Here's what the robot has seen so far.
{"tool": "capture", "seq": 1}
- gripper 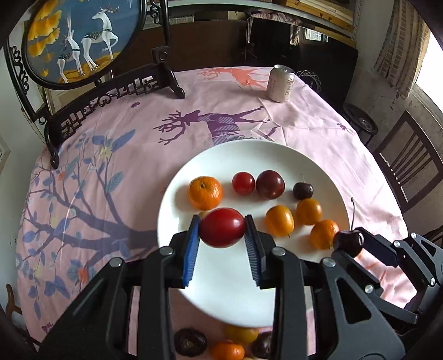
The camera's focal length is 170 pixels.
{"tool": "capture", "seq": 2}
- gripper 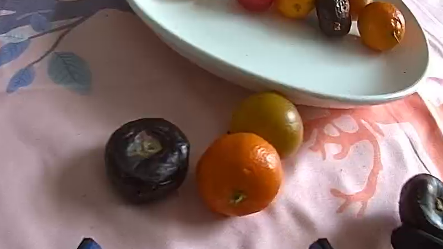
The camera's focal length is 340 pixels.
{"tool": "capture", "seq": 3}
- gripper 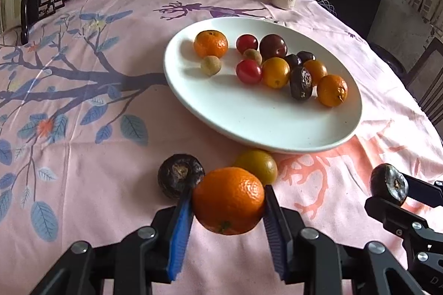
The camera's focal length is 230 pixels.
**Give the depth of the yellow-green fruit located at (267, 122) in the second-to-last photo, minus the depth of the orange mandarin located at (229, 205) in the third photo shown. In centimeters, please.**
5.9 centimeters

